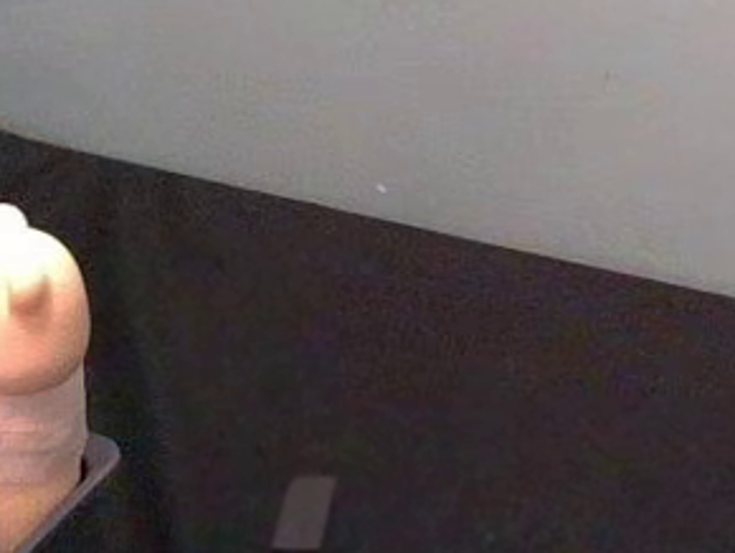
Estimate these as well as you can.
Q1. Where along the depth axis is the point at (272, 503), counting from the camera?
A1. around 33.1 cm

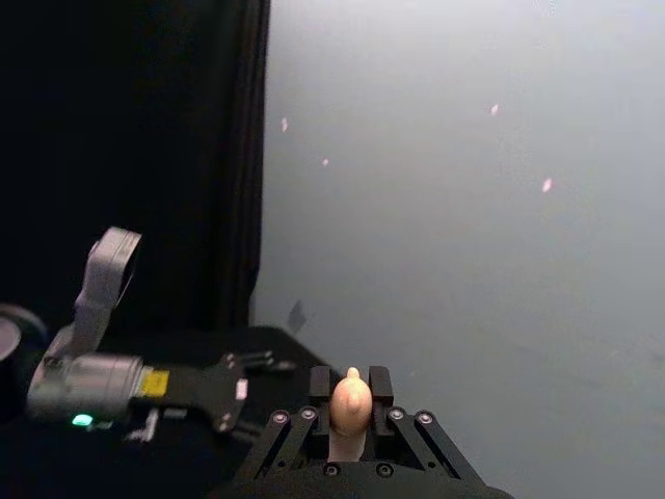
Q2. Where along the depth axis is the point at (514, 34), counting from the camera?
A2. around 45.3 cm

